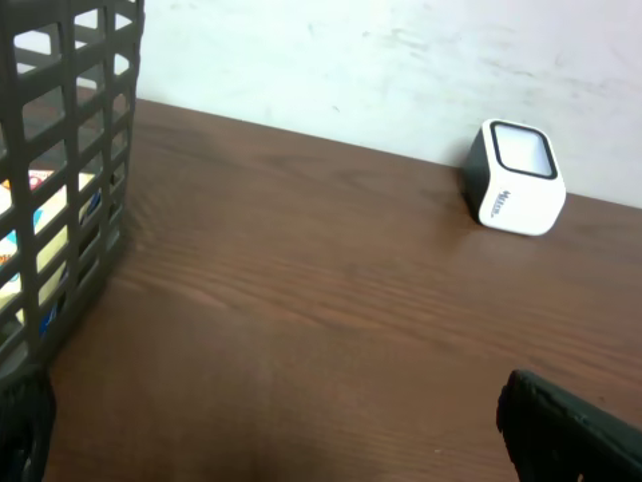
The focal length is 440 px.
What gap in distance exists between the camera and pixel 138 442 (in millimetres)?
224

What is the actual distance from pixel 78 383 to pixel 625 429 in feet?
0.85

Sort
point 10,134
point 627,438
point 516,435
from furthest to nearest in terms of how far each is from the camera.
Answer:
point 10,134
point 516,435
point 627,438

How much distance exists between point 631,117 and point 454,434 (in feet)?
1.66

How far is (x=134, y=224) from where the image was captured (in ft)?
1.19

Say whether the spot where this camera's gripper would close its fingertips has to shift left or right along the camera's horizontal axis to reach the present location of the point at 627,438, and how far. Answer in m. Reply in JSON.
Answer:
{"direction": "right", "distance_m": 0.056}

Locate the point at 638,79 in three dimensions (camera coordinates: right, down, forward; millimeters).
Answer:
(379, -193, 547)

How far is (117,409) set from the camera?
0.770 ft

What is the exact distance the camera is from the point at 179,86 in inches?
21.71

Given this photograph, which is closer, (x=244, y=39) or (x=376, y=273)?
(x=376, y=273)

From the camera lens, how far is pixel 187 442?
0.23 m

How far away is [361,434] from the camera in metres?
0.26

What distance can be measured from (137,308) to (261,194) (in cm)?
18.9

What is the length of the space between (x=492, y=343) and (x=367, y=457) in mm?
154

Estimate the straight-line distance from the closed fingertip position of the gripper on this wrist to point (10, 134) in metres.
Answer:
0.13

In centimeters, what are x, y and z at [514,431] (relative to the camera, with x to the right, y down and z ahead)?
(4.1, 4.1, 9.6)

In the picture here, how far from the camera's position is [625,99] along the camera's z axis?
1.838 feet

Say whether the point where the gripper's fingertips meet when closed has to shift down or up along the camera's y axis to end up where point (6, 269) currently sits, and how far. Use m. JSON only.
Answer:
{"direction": "up", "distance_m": 0.023}

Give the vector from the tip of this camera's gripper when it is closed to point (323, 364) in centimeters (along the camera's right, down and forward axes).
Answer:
(0.9, 5.0, 20.0)

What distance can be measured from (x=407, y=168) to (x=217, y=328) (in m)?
0.36

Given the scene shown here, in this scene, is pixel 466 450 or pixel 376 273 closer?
pixel 466 450

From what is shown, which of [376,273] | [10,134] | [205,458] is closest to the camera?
[10,134]

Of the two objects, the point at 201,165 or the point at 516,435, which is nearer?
the point at 516,435

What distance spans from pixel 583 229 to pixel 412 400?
1.266ft

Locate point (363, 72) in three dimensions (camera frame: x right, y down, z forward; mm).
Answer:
(51, -207, 540)

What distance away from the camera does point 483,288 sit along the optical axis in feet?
1.33

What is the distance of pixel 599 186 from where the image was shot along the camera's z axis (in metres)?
0.63
